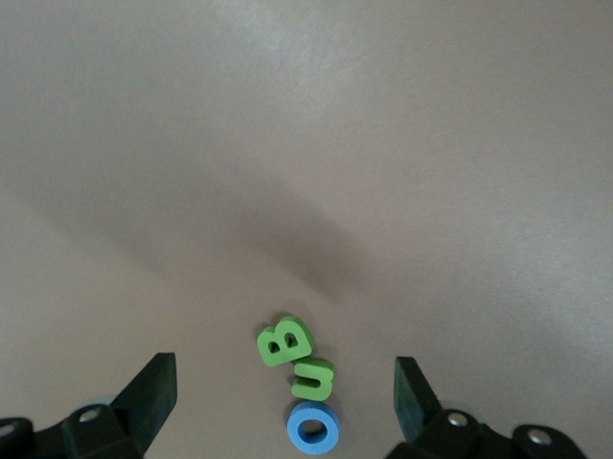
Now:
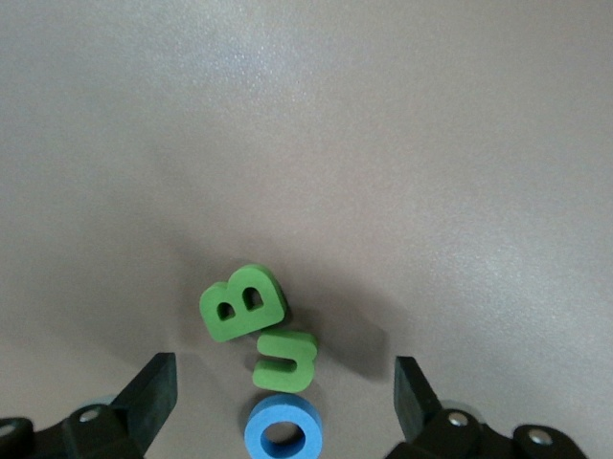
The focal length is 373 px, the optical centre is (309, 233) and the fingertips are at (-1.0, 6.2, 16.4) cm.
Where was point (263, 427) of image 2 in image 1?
[299, 422]
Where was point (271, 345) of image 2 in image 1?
[303, 370]
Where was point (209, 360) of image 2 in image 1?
[263, 377]
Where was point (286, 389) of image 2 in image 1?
[314, 398]
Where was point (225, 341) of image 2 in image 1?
[274, 366]
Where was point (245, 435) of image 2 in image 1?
[287, 426]
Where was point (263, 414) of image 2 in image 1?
[299, 414]
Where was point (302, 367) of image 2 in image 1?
[323, 384]
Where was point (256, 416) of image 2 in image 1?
[294, 415]
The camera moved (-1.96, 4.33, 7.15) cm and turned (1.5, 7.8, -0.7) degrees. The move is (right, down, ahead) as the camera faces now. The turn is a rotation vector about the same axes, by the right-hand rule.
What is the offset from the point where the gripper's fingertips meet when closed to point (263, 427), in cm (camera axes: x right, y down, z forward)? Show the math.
In image 1: (299, 422)
Lens distortion: small
Corrected for the turn = (299, 422) rotated by (-1.5, -7.8, 0.7) degrees = (245, 437)
Shift in x = 245 - 263 = -18 px
Pixels from centre = 245 - 309 = -64 px
Depth = (focal length * move right - pixels from centre * move ahead) / shift = (373 * (-1.96) - (-64) * 7.15) / (-18) = (-731.08 - (-457.6)) / (-18) = -273.48 / (-18) = 15.2 cm
Right of the camera = (x - centre x) * depth / focal length = (263 - 309) * 15.2 / 373 = -1.9 cm
Down from the camera = (y - centre y) * depth / focal length = (427 - 233) * 15.2 / 373 = 7.9 cm
From the fingertips = (right, down, depth) - fingertips = (-1.9, 7.9, 15.2) - (-1.0, 6.2, 16.4) = (-0.9, 1.7, -1.2) cm
If I closed now, would that point be between the fingertips? maybe
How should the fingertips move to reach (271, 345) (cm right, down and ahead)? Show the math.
In image 1: (303, 370)
Lens distortion: small
Corrected for the turn = (303, 370) rotated by (-1.5, -7.8, 0.7) degrees = (250, 383)
Shift in y = 383 - 345 = 38 px
Pixels from centre = 383 - 233 = 150 px
Depth = (focal length * move down - pixels from centre * move ahead) / shift = (373 * 4.33 - 150 * 7.15) / 38 = (1615.09 - 1072.5) / 38 = 542.59 / 38 = 14.3 cm
Right of the camera = (x - centre x) * depth / focal length = (271 - 309) * 14.3 / 373 = -1.5 cm
Down from the camera = (y - centre y) * depth / focal length = (345 - 233) * 14.3 / 373 = 4.3 cm
From the fingertips = (right, down, depth) - fingertips = (-1.5, 4.3, 14.3) - (-1.0, 6.2, 16.4) = (-0.5, -1.9, -2.1) cm
If I closed now, would that point be between the fingertips? no
